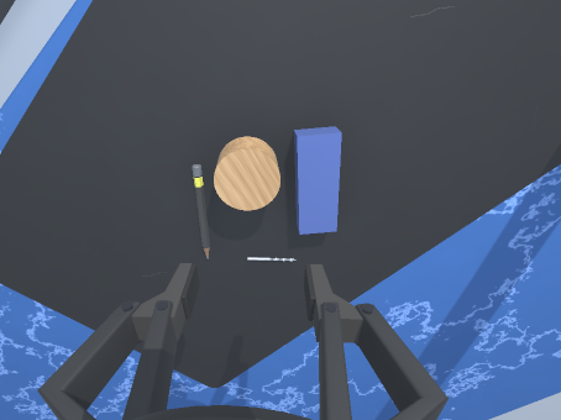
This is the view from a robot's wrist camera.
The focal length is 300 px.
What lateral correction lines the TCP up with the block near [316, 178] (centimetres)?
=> To line the gripper up with the block near [316, 178], it needs to move 4.8cm to the right.
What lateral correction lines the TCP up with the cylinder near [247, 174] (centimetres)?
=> To line the gripper up with the cylinder near [247, 174], it needs to move 0.7cm to the left.
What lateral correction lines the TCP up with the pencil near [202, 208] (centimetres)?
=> To line the gripper up with the pencil near [202, 208], it needs to move 5.0cm to the left.
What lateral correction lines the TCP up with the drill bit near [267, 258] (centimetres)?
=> To line the gripper up with the drill bit near [267, 258], it needs to move 0.8cm to the right.
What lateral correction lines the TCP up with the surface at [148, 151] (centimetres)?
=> To line the gripper up with the surface at [148, 151], it needs to move 9.0cm to the left.
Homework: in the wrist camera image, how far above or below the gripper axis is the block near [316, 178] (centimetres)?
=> In the gripper frame, the vertical correction needed to align with the block near [316, 178] is 0.7cm up.
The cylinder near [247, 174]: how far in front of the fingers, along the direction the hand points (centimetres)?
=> Along the gripper's pointing direction, the cylinder near [247, 174] lies ahead of the fingertips by 8.8cm.
